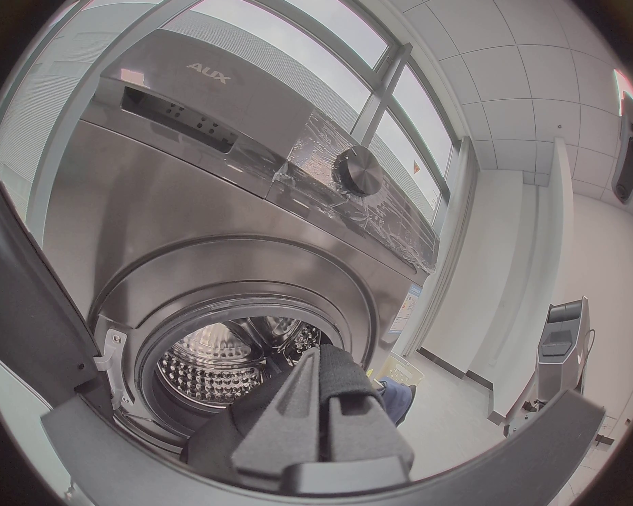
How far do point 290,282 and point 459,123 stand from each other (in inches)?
110.61

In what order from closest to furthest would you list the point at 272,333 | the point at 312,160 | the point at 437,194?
the point at 312,160
the point at 272,333
the point at 437,194

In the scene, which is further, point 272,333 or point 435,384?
point 435,384

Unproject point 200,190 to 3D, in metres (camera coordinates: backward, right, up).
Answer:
(-0.125, -0.095, 0.051)

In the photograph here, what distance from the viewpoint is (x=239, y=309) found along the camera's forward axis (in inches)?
6.60

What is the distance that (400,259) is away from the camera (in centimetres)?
27.1

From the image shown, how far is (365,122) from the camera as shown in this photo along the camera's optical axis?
97.5cm

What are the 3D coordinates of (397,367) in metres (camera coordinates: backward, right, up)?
(-0.790, 0.436, -0.617)

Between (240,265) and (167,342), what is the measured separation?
116 mm

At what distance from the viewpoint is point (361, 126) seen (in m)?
0.996

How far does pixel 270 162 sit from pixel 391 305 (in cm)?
29.0

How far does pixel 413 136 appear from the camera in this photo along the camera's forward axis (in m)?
1.264

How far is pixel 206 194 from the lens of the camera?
0.128m

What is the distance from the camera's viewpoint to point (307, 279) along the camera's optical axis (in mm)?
207

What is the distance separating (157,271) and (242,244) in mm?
84

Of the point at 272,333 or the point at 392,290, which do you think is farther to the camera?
the point at 272,333

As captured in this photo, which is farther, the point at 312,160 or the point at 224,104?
the point at 312,160

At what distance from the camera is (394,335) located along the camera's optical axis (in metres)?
0.336

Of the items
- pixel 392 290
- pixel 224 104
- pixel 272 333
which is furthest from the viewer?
pixel 272 333

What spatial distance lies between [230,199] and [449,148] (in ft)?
9.098

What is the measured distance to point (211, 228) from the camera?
13.8 cm

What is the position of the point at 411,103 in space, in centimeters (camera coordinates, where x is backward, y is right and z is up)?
(-120.0, 87.2, 139.3)

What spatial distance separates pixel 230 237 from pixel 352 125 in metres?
1.297
